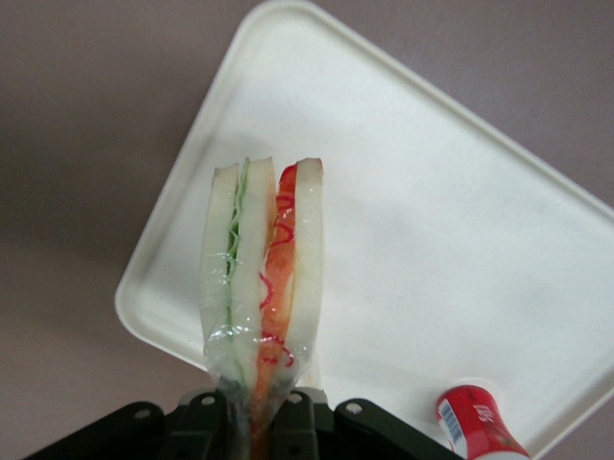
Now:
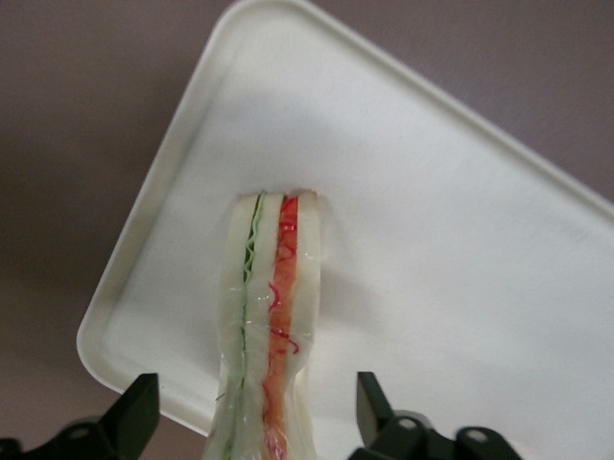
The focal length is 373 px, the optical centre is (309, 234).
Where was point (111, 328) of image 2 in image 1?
[144, 287]
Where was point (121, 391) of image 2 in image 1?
[153, 341]
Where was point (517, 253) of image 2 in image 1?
[490, 220]
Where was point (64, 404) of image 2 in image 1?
[101, 355]
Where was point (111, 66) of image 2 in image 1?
[147, 59]
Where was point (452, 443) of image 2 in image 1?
on the gripper
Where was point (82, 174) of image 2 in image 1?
[119, 153]
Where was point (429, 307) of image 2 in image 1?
[416, 266]
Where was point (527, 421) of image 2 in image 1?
[497, 363]
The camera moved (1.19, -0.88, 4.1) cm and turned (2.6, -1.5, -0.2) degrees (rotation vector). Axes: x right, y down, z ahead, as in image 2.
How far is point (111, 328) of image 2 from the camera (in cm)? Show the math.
Match in image 1: (144, 287)
Lens distortion: small
Without the rotation = (144, 287) rotated by (-2.6, 1.5, 0.2) degrees = (154, 303)
Disparity in x = 154 − 111 = 43 px
Pixels from centre = 154 − 309 = -155 px
Depth = (focal length × move right − pixels from centre × move ahead) / disparity = (373 × 1.19 − (-155) × 4.1) / 43 = (443.87 − (-635.5)) / 43 = 1079.37 / 43 = 25.1 cm
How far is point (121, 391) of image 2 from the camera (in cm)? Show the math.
Match in image 1: (153, 341)
Lens distortion: small
Without the rotation = (153, 341) rotated by (-2.6, 1.5, 0.2) degrees = (162, 358)
Disparity in x = 162 − 121 = 41 px
Pixels from centre = 162 − 309 = -147 px
Depth = (focal length × move right − pixels from centre × move ahead) / disparity = (373 × 1.19 − (-147) × 4.1) / 41 = (443.87 − (-602.7)) / 41 = 1046.57 / 41 = 25.5 cm
